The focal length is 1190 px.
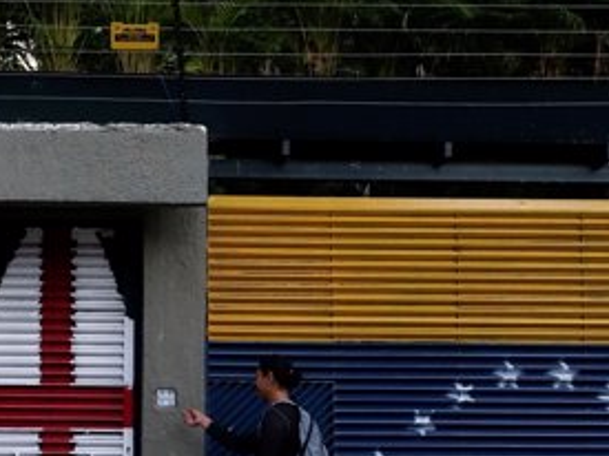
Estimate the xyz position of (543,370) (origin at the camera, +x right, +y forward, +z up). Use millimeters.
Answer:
(1500, 7672, -907)

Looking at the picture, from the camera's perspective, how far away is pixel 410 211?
774 cm

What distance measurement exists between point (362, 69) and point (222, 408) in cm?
273

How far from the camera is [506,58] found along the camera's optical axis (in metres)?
8.63

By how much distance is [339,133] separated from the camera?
7808mm

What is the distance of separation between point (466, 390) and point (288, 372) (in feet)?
4.77

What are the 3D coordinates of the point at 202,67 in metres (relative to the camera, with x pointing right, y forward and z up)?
(-0.73, 8.57, 1.14)

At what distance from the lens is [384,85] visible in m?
7.87

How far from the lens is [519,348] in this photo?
25.2ft

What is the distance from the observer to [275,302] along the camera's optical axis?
7528mm

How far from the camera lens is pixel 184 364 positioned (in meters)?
7.25

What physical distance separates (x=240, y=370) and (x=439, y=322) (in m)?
1.30

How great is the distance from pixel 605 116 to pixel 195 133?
2.70m

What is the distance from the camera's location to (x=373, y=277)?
25.1 ft

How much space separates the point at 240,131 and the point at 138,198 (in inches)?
39.3

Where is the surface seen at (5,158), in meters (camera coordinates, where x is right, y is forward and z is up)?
(-1.77, 6.97, 0.42)

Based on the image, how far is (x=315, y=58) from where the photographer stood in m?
8.36

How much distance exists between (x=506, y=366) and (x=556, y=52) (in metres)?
2.41
